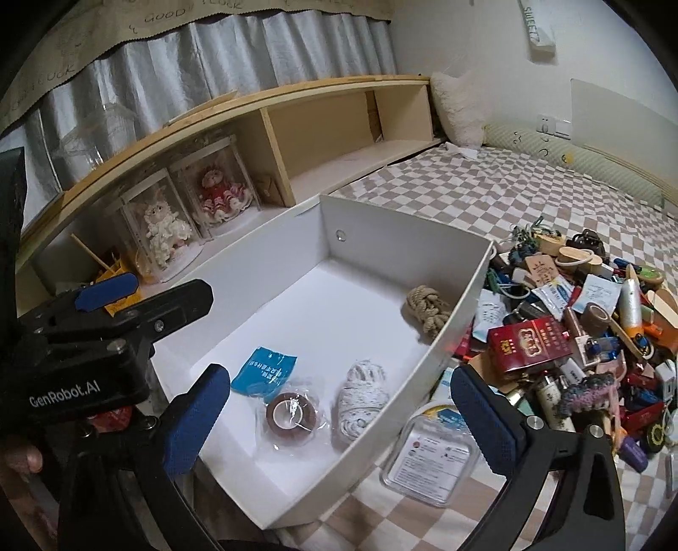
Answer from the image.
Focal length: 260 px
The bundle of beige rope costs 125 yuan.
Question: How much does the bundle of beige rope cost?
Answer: 125 yuan

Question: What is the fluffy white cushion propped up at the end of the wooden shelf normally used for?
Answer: Resting or leaning on

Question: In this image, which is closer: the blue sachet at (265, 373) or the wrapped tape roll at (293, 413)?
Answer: the wrapped tape roll

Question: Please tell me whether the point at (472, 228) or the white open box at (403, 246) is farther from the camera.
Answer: the point at (472, 228)

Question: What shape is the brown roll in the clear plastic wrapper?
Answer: Round, like a ring

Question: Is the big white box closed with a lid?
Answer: No, the white box is open.

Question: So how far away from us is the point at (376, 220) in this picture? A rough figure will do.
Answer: 334 millimeters

